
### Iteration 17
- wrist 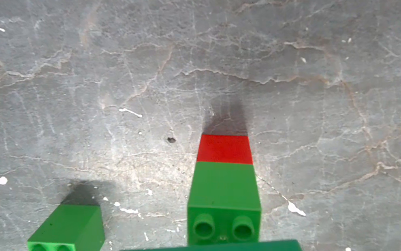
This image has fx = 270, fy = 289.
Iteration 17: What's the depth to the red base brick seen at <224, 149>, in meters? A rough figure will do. 0.17

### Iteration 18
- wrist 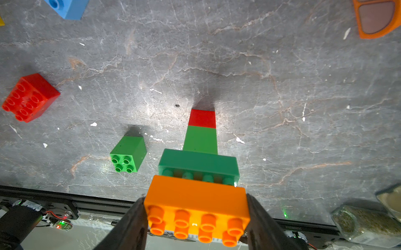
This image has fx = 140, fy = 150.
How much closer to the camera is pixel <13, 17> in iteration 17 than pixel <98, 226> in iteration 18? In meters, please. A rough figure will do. 0.20
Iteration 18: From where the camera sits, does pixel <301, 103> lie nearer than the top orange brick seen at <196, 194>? no
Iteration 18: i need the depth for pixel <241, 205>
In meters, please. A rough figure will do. 0.09
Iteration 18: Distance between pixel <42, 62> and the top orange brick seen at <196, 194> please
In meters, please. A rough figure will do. 0.23
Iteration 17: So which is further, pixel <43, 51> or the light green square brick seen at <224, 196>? pixel <43, 51>
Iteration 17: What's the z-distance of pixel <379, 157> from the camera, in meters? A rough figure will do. 0.18
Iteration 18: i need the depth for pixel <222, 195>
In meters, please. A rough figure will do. 0.09
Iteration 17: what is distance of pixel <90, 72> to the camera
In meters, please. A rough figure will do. 0.18
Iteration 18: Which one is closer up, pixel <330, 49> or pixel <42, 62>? pixel <330, 49>
